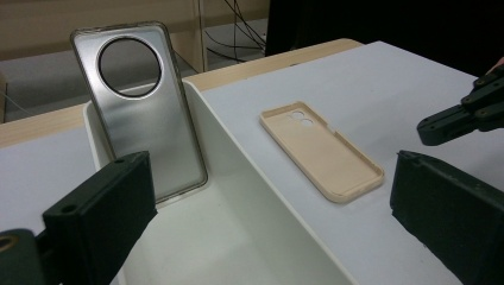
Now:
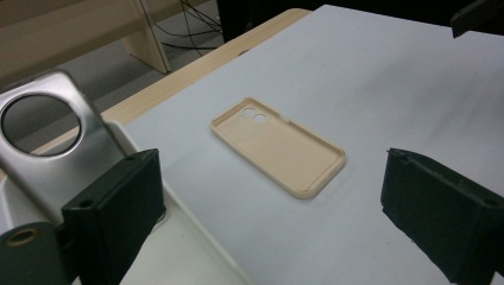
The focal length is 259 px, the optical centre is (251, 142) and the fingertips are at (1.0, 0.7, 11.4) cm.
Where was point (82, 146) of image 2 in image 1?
[155, 96]
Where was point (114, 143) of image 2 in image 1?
[183, 101]
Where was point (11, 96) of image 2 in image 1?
[114, 35]
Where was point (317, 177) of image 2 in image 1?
[352, 187]
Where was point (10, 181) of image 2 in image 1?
[90, 108]
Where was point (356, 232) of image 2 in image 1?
[383, 244]
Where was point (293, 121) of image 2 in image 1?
[339, 133]
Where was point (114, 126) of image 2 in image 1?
[188, 86]
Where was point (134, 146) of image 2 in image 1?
[206, 105]
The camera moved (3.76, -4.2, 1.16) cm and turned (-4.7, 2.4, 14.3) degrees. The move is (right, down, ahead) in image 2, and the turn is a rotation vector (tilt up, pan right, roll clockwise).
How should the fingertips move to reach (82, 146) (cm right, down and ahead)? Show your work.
Match in image 1: (155, 96)
Lens distortion: small
Corrected for the turn = (155, 96) rotated by (4.7, -2.4, -14.3) degrees = (130, 100)
Shift in x = 130 − 82 = 48 px
Pixels from centre = 130 − 251 = -121 px
Depth = (focal length × move right − pixels from centre × move ahead) / shift = (259 × 3.76 − (-121) × 1.16) / 48 = (973.84 − (-140.36)) / 48 = 1114.2 / 48 = 23.2 cm
Right of the camera ≈ -15.4 cm
Down from the camera ≈ 0.4 cm
From the fingertips = (right, down, depth) − fingertips = (-15.4, 0.4, 23.2) − (1.0, 0.7, 11.4) = (-16.4, -0.3, 11.8) cm
Would the fingertips close on that exact spot? no
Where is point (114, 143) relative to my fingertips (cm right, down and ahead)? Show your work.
Match in image 1: (183, 101)
Lens distortion: small
Corrected for the turn = (183, 101) rotated by (4.7, -2.4, -14.3) degrees = (159, 99)
Shift in x = 159 − 114 = 45 px
Pixels from centre = 159 − 251 = -92 px
Depth = (focal length × move right − pixels from centre × move ahead) / shift = (259 × 3.76 − (-92) × 1.16) / 45 = (973.84 − (-106.72)) / 45 = 1080.56 / 45 = 24.0 cm
Right of the camera = (x − centre x) × depth / focal length = (114 − 251) × 24.0 / 259 = -12.7 cm
Down from the camera = (y − centre y) × depth / focal length = (143 − 142) × 24.0 / 259 = 0.1 cm
From the fingertips = (right, down, depth) − fingertips = (-12.7, 0.1, 24.0) − (1.0, 0.7, 11.4) = (-13.7, -0.6, 12.6) cm
Would the fingertips close on that exact spot? no
